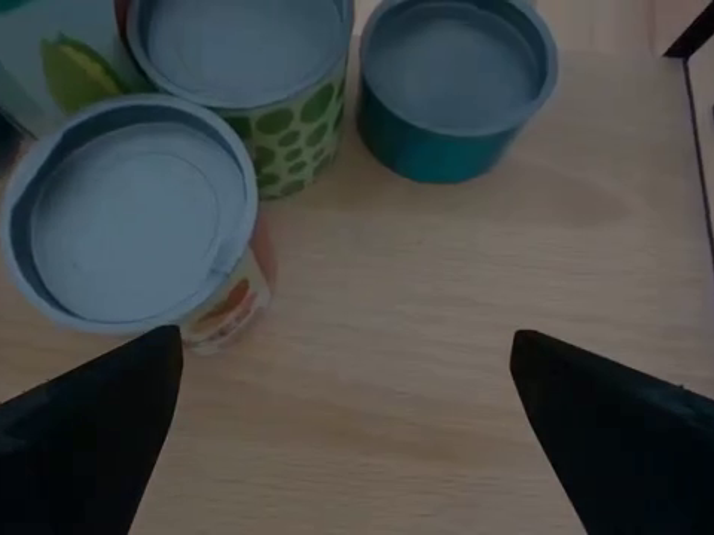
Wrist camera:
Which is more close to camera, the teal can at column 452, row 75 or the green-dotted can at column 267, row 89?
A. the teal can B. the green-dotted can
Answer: B.
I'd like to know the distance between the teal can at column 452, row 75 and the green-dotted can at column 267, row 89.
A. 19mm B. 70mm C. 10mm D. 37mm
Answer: B.
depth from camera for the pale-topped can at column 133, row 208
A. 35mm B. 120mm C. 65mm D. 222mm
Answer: B.
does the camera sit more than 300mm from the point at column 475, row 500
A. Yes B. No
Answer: B.
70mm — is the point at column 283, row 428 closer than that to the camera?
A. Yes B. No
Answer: B.
